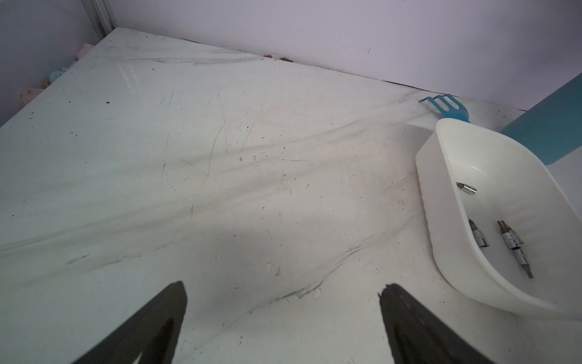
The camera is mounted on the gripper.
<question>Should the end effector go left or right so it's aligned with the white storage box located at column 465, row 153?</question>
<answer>The white storage box located at column 465, row 153? right.</answer>
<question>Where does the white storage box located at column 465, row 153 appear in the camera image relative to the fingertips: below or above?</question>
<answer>The white storage box located at column 465, row 153 appears above the fingertips in the camera image.</answer>
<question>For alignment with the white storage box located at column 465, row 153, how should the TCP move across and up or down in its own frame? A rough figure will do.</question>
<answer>The gripper should go 31 centimetres right and 3 centimetres down.</answer>
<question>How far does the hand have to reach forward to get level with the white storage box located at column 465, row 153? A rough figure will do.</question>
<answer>Estimated 27 centimetres.</answer>
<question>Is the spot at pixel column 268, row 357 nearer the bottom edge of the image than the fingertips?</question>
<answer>Yes.</answer>
